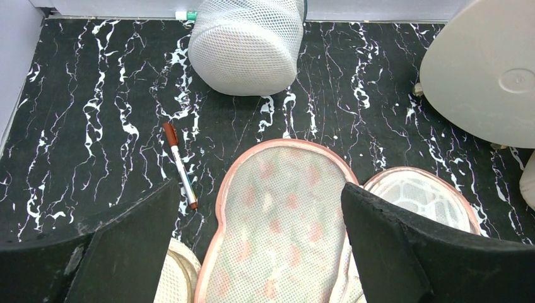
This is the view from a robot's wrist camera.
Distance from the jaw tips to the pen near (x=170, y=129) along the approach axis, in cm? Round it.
~21cm
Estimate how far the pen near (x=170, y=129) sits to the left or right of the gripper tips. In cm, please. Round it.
Left 14cm
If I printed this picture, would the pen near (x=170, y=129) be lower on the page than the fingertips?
No
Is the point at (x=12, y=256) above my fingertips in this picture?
No
